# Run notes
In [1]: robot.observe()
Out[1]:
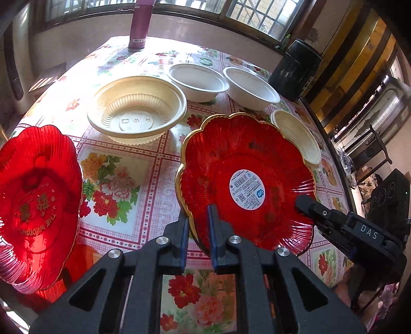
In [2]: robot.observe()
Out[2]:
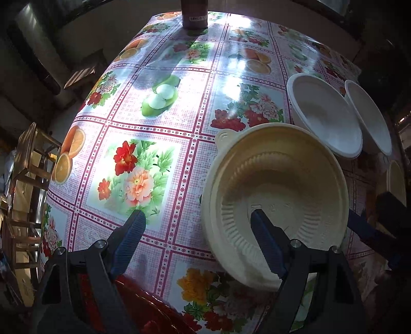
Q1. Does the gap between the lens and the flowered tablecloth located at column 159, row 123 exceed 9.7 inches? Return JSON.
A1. {"value": false}

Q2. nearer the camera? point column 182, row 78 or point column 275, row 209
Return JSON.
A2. {"value": "point column 275, row 209"}

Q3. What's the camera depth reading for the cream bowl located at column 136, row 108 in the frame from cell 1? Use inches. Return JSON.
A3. {"value_in": 9.6}

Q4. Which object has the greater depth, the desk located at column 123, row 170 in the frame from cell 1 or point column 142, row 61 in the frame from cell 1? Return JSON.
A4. {"value": "point column 142, row 61 in the frame from cell 1"}

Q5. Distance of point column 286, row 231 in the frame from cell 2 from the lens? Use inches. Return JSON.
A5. {"value_in": 5.4}

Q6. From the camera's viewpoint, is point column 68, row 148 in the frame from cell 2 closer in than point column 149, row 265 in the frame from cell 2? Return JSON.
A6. {"value": false}

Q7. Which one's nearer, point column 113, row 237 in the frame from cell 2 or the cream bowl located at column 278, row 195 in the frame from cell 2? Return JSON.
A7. {"value": "point column 113, row 237 in the frame from cell 2"}

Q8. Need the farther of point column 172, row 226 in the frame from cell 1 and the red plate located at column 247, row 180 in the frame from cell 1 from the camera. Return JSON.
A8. {"value": "red plate located at column 247, row 180 in the frame from cell 1"}

